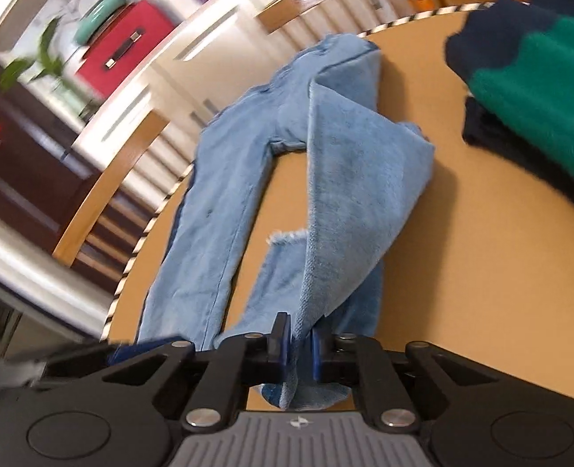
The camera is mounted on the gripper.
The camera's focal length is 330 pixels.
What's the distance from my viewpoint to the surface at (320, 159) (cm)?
The camera is 15 cm from the surface at (320, 159).
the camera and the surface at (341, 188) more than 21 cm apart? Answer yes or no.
no
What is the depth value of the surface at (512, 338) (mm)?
It's about 137 mm away.
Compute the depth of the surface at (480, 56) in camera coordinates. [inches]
Estimated at 8 in.
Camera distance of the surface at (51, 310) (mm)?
Somewhere near 1712 mm.
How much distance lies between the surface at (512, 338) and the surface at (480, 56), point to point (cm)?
Just about 22 cm.
